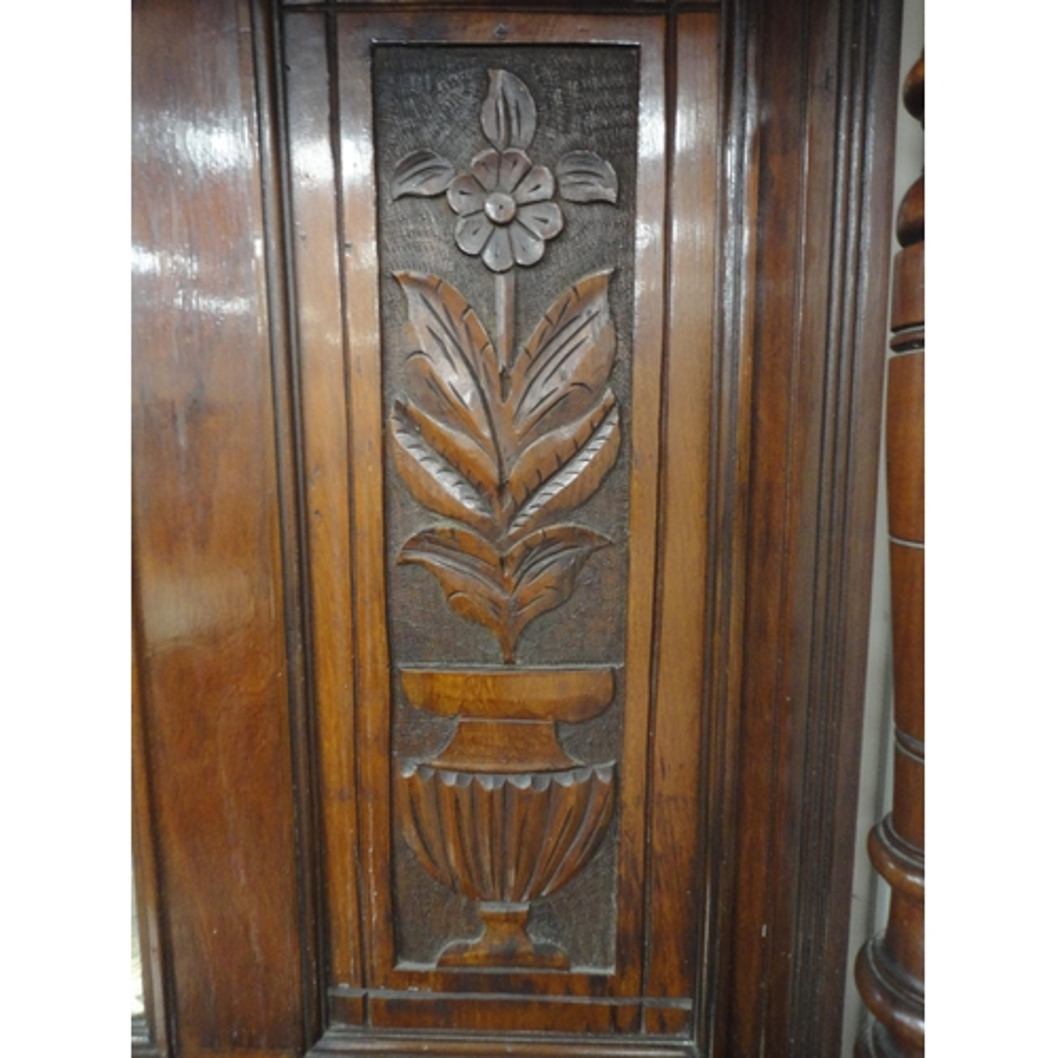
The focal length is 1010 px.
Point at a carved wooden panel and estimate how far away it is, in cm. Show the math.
Location: (506, 491)
Edge pixels: (506, 53), (506, 961)
Apparent size = 961 − 53 = 908 px
Physical size ≈ 36.8 cm
Depth = focal length × physical size / apparent size = 1010 × 36.8 / 908 = 40.9 cm
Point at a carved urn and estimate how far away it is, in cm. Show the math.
Location: (506, 798)
Edge pixels: (498, 965), (513, 669)
Apparent size = √((513 − 498)² + (965 − 669)²) = 296 px
Physical size ≈ 12.5 cm
Depth = focal length × physical size / apparent size = 1010 × 12.5 / 296 = 42.7 cm
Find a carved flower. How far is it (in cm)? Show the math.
Location: (506, 183)
Edge pixels: (394, 178), (616, 185)
Apparent size = √((616 − 394)² + (185 − 178)²) = 222 px
Physical size ≈ 8.7 cm
Depth = focal length × physical size / apparent size = 1010 × 8.7 / 222 = 39.6 cm
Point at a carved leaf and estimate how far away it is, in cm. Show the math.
Location: (451, 360)
Edge pixels: (422, 276), (494, 462)
Apparent size = √((494 − 422)² + (462 − 276)²) = 199 px
Physical size ≈ 8.0 cm
Depth = focal length × physical size / apparent size = 1010 × 8.0 / 199 = 40.6 cm
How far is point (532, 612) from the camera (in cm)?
41.7
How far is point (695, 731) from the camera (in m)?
0.42
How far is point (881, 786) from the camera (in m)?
0.40
